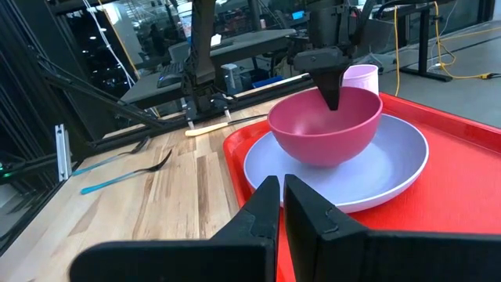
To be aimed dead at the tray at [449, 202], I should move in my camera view down.
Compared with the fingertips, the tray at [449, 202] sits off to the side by 20.3 cm to the right.
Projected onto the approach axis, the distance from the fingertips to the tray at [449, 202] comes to 14.0 cm.
